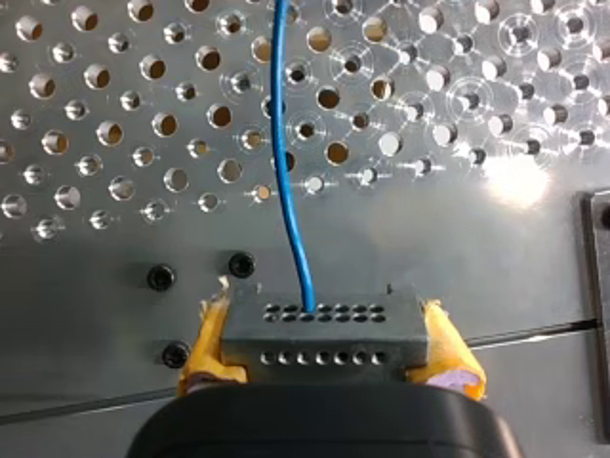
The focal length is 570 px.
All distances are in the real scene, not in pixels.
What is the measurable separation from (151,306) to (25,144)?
0.074m

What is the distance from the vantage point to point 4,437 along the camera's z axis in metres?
0.222

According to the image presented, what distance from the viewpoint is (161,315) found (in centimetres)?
21.7

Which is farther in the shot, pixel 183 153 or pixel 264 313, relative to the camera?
pixel 183 153

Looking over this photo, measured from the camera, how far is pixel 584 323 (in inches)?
8.56

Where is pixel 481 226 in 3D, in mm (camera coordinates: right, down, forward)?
(66, -1, 213)

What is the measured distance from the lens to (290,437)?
0.074 meters

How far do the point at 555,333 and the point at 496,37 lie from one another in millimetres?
112

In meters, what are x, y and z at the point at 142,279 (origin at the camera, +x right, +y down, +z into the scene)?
(-0.061, 0.019, 0.216)

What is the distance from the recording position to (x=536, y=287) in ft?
0.708

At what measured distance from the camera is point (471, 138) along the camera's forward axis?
8.27 inches

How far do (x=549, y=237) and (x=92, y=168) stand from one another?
0.561 ft

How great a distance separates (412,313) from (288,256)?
10.0 centimetres

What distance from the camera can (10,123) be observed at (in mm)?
210

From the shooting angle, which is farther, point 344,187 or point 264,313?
point 344,187

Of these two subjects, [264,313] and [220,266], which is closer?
[264,313]

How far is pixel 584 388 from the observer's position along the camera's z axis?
8.65 inches

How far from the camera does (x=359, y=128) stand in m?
0.210

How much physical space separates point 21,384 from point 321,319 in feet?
0.509

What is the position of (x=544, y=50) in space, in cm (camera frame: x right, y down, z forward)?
(8.6, -6.4, 20.7)

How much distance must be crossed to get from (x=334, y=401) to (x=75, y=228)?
0.163 meters
